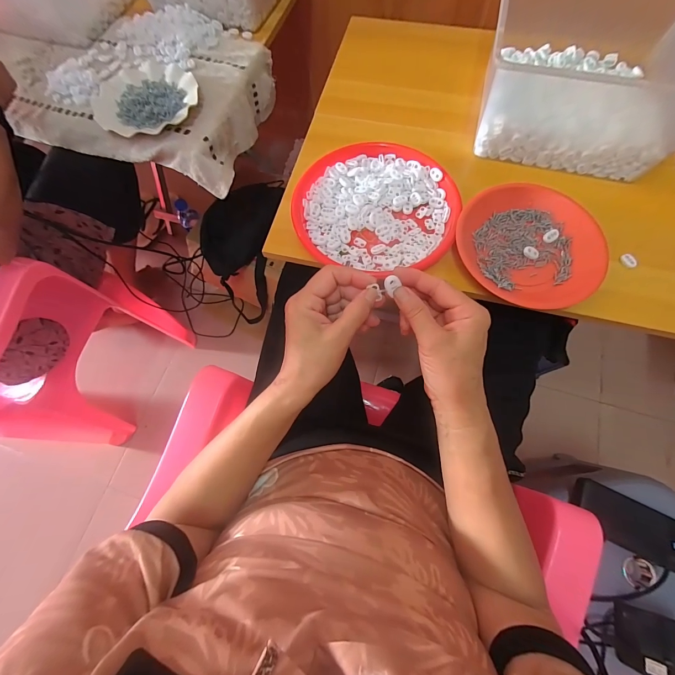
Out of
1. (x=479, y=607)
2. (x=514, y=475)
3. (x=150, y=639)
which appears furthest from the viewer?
(x=514, y=475)

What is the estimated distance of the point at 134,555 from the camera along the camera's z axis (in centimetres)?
24.1

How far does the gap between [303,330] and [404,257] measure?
23.6 cm

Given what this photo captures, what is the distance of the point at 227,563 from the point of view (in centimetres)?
24.7

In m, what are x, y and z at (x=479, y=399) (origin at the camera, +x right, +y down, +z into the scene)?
(0.123, 0.054, 0.274)

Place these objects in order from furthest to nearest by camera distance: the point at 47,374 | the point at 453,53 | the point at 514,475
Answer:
the point at 47,374 → the point at 453,53 → the point at 514,475

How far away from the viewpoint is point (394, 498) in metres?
0.335

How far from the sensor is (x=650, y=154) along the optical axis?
0.437m

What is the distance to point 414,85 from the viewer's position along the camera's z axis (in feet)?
1.804

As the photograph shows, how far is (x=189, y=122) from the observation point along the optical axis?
0.550 m

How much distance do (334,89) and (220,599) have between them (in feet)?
2.313

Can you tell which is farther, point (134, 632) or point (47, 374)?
point (47, 374)

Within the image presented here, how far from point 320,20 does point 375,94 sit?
0.429 meters

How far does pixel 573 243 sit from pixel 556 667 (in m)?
0.462

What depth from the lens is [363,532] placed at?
0.288 m

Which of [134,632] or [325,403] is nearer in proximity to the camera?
[134,632]

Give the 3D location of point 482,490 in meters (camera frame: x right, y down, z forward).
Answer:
(0.132, 0.139, 0.288)

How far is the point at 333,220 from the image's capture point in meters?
0.468

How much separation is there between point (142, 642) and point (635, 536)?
662 millimetres

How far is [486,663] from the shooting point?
0.228 meters

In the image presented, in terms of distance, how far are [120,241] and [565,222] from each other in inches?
34.82

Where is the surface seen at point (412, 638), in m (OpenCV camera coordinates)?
(0.050, 0.199, 0.209)

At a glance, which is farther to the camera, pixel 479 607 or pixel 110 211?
pixel 110 211
